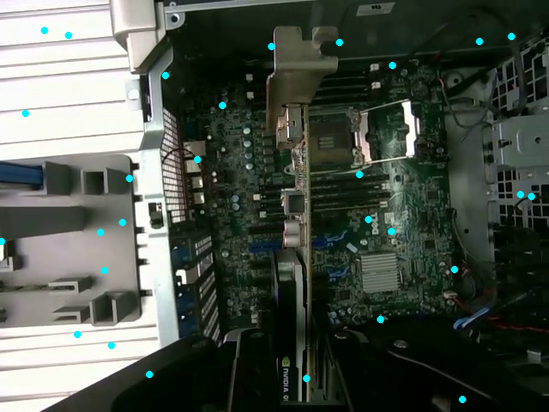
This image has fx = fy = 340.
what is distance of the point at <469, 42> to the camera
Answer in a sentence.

I'd say 35.4 cm.

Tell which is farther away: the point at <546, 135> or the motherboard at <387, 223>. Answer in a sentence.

That's the motherboard at <387, 223>.

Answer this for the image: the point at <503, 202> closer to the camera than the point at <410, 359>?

No.

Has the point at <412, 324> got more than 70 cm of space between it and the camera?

No.

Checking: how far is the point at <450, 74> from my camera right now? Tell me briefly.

Somewhere near 41.0 cm.

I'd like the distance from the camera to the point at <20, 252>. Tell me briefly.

About 41.7 cm from the camera.

